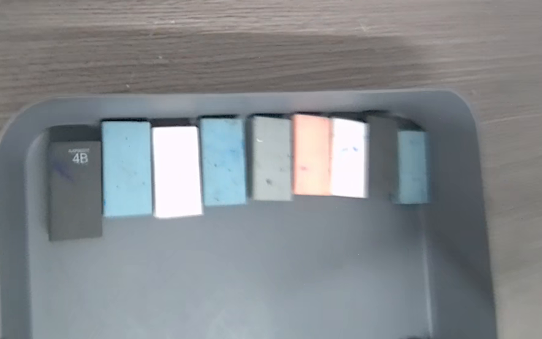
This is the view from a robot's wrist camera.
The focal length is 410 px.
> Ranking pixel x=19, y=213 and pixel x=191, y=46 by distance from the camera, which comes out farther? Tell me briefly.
Pixel x=191, y=46 is the more distant one.
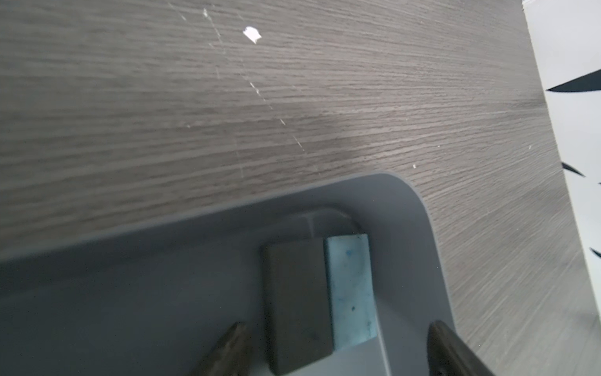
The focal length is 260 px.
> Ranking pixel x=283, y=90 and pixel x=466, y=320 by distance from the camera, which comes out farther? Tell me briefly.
Pixel x=466, y=320 is the more distant one.
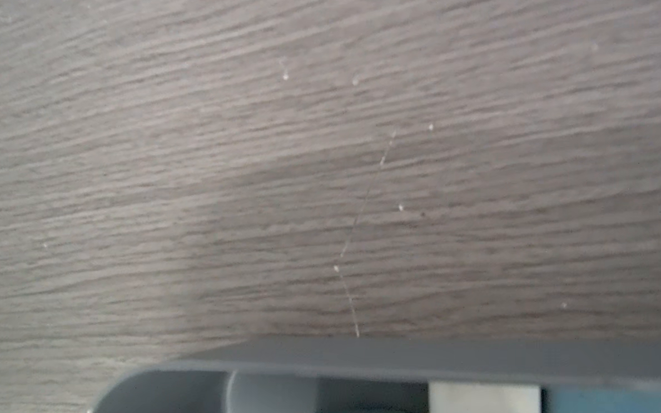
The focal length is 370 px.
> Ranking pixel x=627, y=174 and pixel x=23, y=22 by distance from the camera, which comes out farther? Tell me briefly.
Pixel x=23, y=22 is the more distant one.
